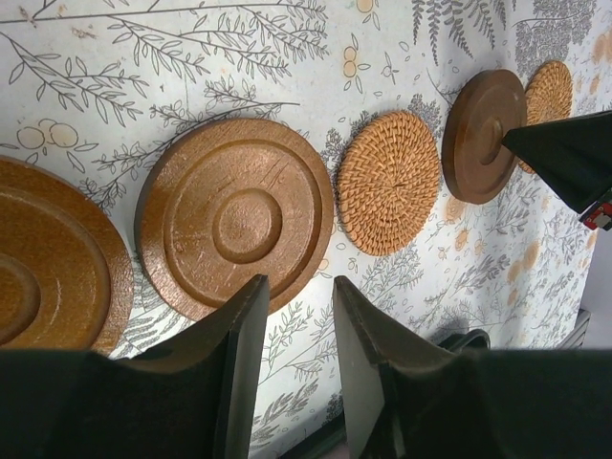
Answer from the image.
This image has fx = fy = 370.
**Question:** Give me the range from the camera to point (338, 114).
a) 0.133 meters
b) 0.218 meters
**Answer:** b

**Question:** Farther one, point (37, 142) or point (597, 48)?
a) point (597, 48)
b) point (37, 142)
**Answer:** a

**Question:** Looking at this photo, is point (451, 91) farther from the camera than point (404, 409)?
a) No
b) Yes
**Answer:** b

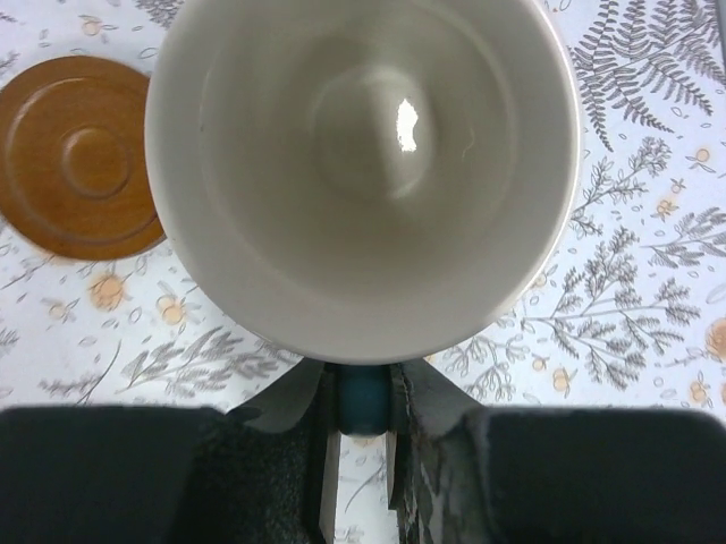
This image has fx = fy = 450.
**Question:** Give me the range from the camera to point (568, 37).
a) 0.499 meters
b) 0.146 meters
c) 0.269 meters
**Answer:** c

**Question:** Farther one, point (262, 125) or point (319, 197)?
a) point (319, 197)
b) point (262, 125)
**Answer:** a

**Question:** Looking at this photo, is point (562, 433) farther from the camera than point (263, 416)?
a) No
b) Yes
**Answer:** a

